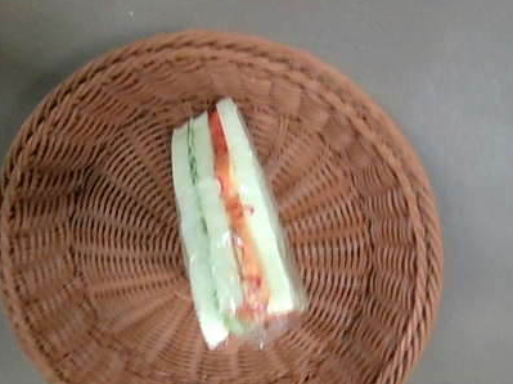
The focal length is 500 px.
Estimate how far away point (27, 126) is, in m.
0.303
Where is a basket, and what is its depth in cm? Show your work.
Location: (54, 166)
Edge pixels: (48, 382), (386, 115)
Size in pixels = sqrt((386 - 48)^2 + (382 - 115)^2) = 431 px
Physical size ≈ 28.8 cm
Depth = focal length * physical size / size in pixels = 500 * 28.8 / 431 = 33.4 cm
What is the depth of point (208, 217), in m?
0.267
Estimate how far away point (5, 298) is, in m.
0.337
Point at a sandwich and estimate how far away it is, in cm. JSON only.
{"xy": [234, 221], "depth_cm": 26.2}
